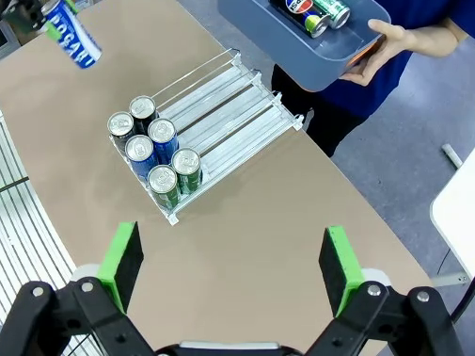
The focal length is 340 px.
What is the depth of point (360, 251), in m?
0.676
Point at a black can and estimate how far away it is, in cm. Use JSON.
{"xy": [143, 110], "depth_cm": 64.9}
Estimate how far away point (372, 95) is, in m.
0.805
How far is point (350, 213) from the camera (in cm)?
71.2
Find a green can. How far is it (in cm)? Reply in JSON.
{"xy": [340, 12], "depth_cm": 54.2}
